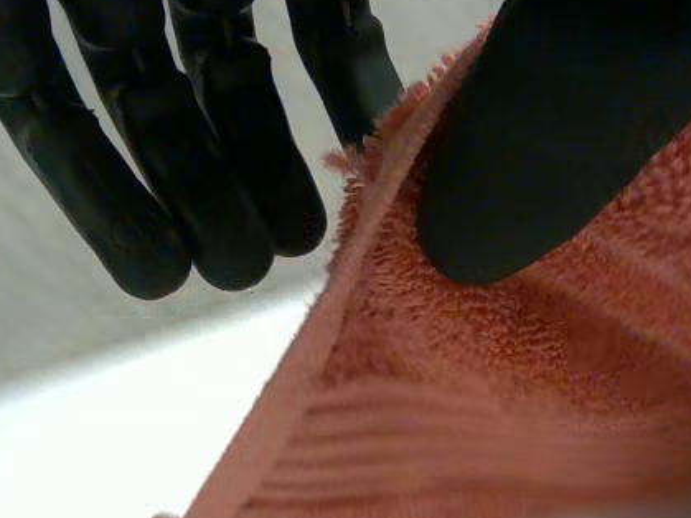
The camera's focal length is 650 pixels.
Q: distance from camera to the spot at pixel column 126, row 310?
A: ~23.4 inches
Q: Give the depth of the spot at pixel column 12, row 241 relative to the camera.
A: ~21.0 inches
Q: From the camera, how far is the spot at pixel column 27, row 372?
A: ~21.7 inches
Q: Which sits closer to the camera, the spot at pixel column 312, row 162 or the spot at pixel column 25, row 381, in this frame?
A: The spot at pixel column 25, row 381
